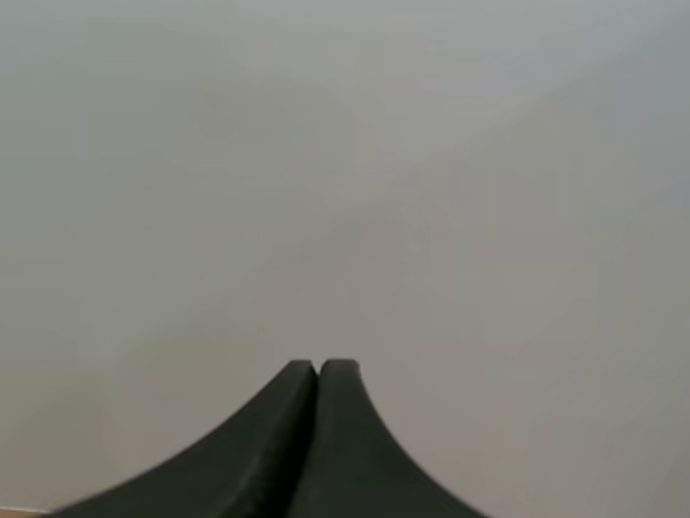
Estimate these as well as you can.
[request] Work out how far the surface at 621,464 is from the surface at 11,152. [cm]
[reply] 43.4 cm
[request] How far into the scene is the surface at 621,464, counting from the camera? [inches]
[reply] 16.3 in
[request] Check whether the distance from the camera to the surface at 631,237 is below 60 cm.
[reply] yes
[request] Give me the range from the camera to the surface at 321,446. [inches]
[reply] 3.2 in
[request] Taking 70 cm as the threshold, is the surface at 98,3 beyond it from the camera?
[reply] no
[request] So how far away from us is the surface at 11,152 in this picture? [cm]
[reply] 33.8 cm
